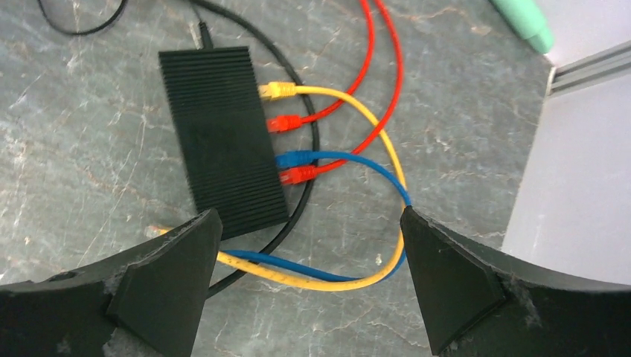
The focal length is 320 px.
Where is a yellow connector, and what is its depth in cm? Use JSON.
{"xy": [274, 91], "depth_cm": 26.2}
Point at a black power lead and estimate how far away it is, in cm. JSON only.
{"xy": [237, 21], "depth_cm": 27.3}
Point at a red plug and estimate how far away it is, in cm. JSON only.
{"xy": [300, 174], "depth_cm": 26.3}
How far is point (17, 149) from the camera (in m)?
0.21
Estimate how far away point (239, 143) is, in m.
0.24
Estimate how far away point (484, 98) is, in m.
0.39
